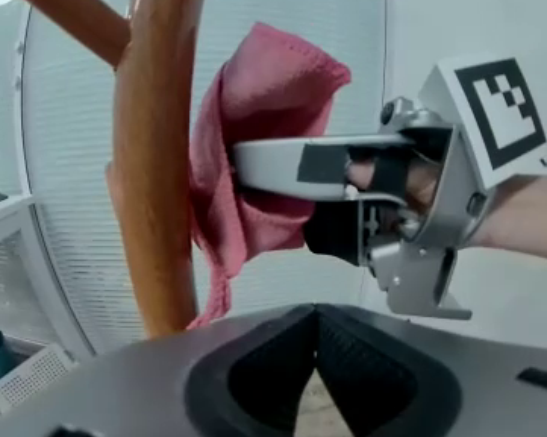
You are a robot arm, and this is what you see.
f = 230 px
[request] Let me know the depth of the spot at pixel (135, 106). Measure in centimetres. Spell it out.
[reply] Ten centimetres
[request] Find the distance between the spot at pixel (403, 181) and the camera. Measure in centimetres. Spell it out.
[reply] Ten centimetres
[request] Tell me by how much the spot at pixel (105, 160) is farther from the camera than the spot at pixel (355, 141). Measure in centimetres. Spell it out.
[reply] Forty-one centimetres
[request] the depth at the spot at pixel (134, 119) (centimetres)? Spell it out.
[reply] Eleven centimetres
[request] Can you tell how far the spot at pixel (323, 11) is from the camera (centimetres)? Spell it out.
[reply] Forty-five centimetres
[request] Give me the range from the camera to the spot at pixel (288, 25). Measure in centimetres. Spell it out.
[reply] Forty-six centimetres
